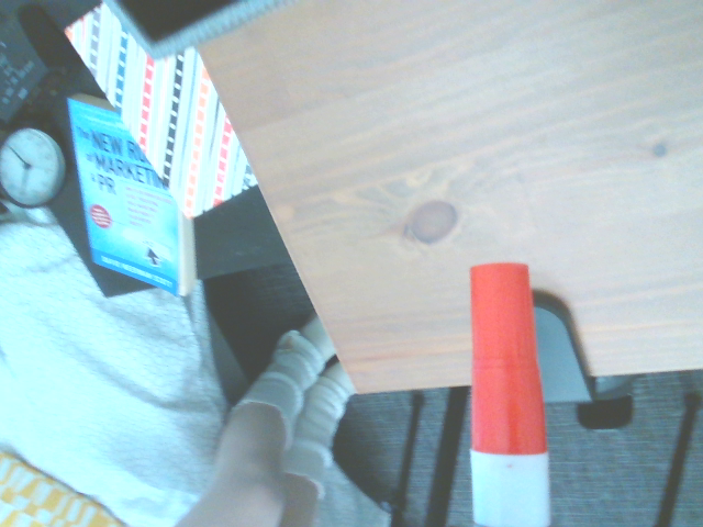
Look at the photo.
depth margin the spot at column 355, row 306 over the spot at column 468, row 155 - 7.3 cm
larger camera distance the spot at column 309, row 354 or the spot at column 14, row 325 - the spot at column 309, row 354
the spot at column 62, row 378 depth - 98.3 cm
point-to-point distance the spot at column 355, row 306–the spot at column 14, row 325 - 72.2 cm
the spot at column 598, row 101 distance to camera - 30.0 cm
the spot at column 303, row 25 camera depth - 32.6 cm
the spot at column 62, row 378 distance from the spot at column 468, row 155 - 84.4 cm
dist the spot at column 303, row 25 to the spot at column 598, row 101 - 14.2 cm
